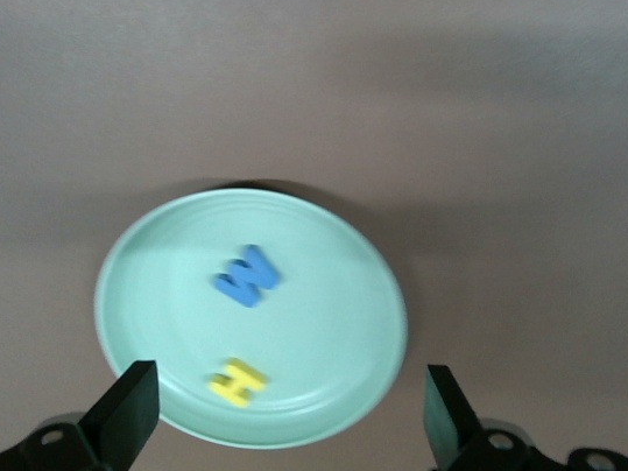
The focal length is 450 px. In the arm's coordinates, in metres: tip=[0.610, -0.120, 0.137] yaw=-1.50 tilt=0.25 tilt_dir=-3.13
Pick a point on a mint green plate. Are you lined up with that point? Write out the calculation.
Mint green plate: at (323, 334)
Spot straight below the gripper: (307, 242)
Error right in the image ≈ 0.009 m
Error up in the image ≈ -0.071 m
Image right, in the arm's axes = (cos(yaw), sin(yaw)) = (cos(-1.50), sin(-1.50)) = (0.071, -0.997)
Image up, in the arm's axes = (-sin(yaw), cos(yaw)) = (0.997, 0.071)
Move = error right × image right + error up × image up = 0.009 × (0.071, -0.997) + (-0.071) × (0.997, 0.071) = (-0.070, -0.014) m
Goal = tip + move = (0.610, -0.120) + (-0.070, -0.014) = (0.540, -0.134) m
Length of the move = √((-0.070)² + (-0.014)²) = 0.071 m
Lined up (within 0.02 m)? 0.071 ≥ 0.02, so no
